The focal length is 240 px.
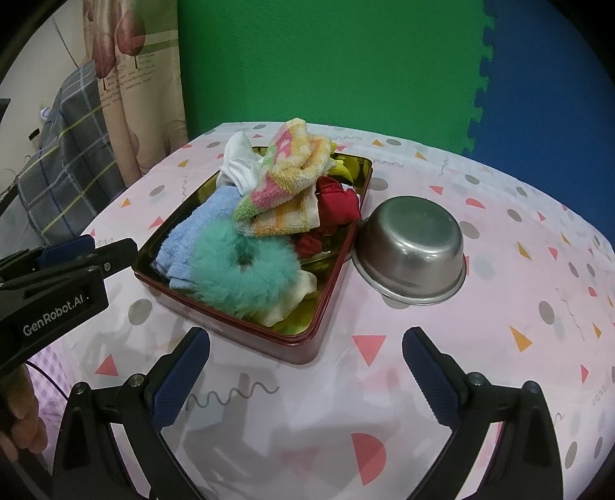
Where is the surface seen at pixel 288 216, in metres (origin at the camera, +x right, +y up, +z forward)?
(-0.013, 0.030, 0.161)

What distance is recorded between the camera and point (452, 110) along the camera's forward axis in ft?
1.123

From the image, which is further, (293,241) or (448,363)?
(293,241)

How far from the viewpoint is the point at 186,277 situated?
164mm

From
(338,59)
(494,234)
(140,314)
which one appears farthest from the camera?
(338,59)

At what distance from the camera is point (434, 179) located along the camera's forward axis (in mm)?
324

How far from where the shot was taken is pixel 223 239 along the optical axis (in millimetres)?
166

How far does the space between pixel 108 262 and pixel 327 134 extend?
0.459 m

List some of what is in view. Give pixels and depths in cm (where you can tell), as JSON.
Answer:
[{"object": "upturned steel bowl", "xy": [413, 246], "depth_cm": 18.4}, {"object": "light blue towel", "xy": [200, 227], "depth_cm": 18.0}, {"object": "white sock", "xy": [240, 162], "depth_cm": 21.8}, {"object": "teal fluffy ring", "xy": [241, 269]}, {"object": "red cloth", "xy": [338, 203], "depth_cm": 17.5}]

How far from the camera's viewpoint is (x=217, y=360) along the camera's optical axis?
6.53 inches

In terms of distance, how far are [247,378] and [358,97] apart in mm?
530

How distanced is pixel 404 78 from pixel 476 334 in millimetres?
470

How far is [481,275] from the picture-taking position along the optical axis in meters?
0.205

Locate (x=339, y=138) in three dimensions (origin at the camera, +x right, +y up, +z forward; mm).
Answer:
(66, 243, 425)

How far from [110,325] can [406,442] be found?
29.4 cm

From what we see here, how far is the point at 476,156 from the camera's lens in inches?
15.09

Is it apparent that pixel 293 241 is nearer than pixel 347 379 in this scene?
No

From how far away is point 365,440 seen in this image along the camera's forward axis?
4.81 inches
